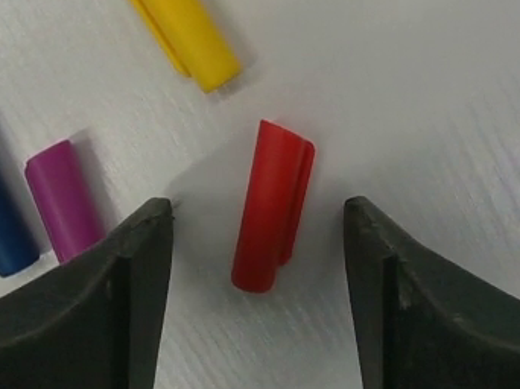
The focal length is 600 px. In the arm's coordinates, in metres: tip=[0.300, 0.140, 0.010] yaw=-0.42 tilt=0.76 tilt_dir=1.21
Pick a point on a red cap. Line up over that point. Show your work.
Red cap: at (272, 205)
Spot straight below the gripper: (257, 212)
Offset right in the image ≈ 0.004 m
Offset up in the image ≈ 0.003 m
Image right, in the arm's axes = (cos(yaw), sin(yaw)) = (cos(-0.42), sin(-0.42)) = (0.913, -0.408)
Image up, in the arm's axes = (-sin(yaw), cos(yaw)) = (0.408, 0.913)
Move = offset right * image right + offset up * image up = 0.004 * (0.913, -0.408) + 0.003 * (0.408, 0.913) = (0.005, 0.001) m
New position = tip + move = (0.300, 0.140) + (0.005, 0.001) = (0.305, 0.141) m
Length of the move = sqrt(0.005^2 + 0.001^2) = 0.005 m
Lined up to begin with (within 0.02 m)? 0.005 < 0.02, so yes
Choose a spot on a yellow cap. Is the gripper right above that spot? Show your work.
Yellow cap: at (174, 0)
Spot straight below the gripper: (257, 212)
Offset right in the image ≈ -0.018 m
Offset up in the image ≈ 0.050 m
Image right, in the arm's axes = (cos(yaw), sin(yaw)) = (cos(-0.42), sin(-0.42)) = (0.913, -0.408)
Image up, in the arm's axes = (-sin(yaw), cos(yaw)) = (0.408, 0.913)
Move = offset right * image right + offset up * image up = -0.018 * (0.913, -0.408) + 0.050 * (0.408, 0.913) = (0.004, 0.053) m
New position = tip + move = (0.300, 0.140) + (0.004, 0.053) = (0.304, 0.193) m
Length of the move = sqrt(0.004^2 + 0.053^2) = 0.053 m
Lined up (within 0.02 m)? 0.053 >= 0.02, so no
